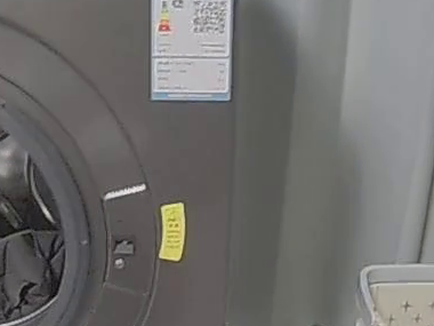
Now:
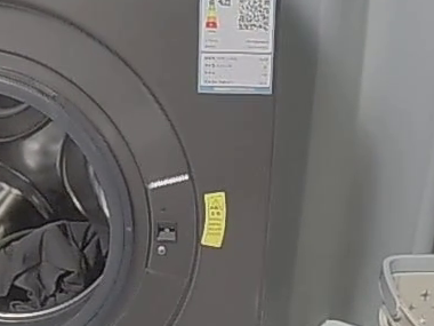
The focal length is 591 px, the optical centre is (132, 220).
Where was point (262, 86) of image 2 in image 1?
[219, 92]
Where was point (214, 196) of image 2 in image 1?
[171, 207]
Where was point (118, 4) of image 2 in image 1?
[66, 7]
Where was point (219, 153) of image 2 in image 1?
[177, 163]
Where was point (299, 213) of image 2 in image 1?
[279, 219]
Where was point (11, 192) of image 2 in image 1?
out of view
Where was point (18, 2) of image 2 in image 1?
out of view
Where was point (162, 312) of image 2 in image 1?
out of view
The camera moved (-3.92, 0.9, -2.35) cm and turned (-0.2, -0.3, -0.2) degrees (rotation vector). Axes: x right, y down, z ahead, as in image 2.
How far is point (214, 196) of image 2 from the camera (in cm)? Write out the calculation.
Same point in image 1: (171, 207)
Lens distortion: small
With the camera's turn undone = (171, 207) rotated by (0.2, 0.3, 0.2) degrees = (174, 205)
Parallax in x = 174 − 214 = -40 px
Pixels from centre = 174 − 132 = 42 px
Depth = (focal length × move right − pixels from centre × move ahead) ÷ parallax = (591 × (-3.92) − 42 × (-2.35)) ÷ (-40) = (-2316.72 − (-98.7)) ÷ (-40) = -2218.02 ÷ (-40) = 55.5 cm
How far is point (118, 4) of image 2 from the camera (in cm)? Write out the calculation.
Same point in image 1: (66, 7)
Lens distortion: too large to triangulate
Estimated depth ≈ 50.7 cm
